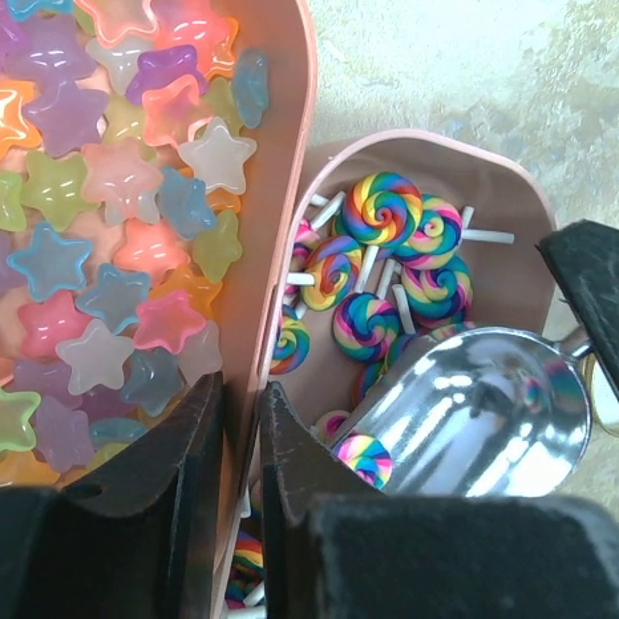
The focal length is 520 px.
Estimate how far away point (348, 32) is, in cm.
17.2
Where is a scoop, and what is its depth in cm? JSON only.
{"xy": [478, 412], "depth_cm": 17.3}
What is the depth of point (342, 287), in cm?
17.4
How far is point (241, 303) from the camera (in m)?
0.142
